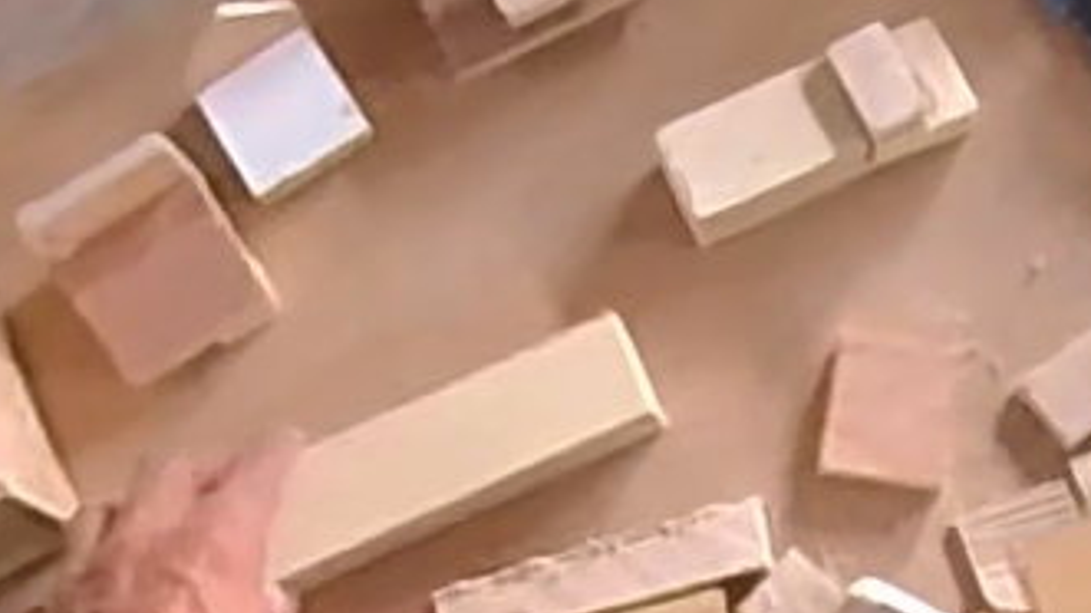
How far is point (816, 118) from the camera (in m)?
0.655
